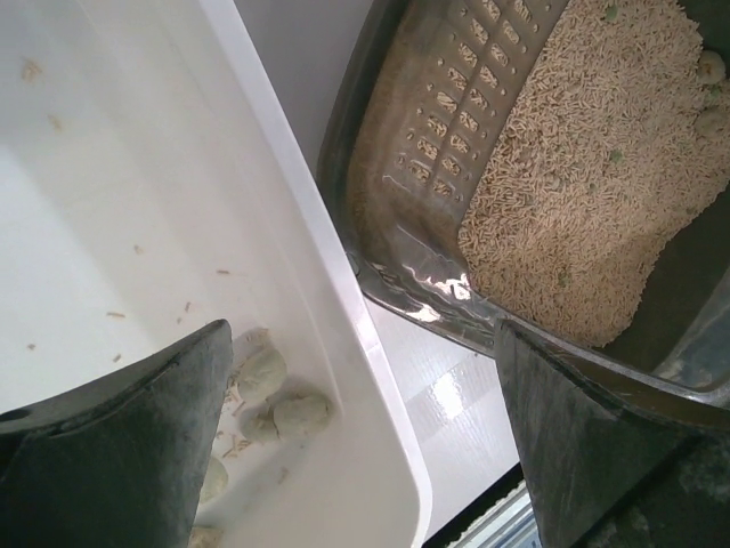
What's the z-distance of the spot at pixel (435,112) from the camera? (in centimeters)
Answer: 17.8 centimetres
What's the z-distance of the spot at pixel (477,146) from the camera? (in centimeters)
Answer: 19.5 centimetres
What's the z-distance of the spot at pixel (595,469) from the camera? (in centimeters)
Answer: 8.3 centimetres
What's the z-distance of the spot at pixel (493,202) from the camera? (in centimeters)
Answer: 28.4 centimetres
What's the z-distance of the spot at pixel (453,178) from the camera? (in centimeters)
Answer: 19.4 centimetres
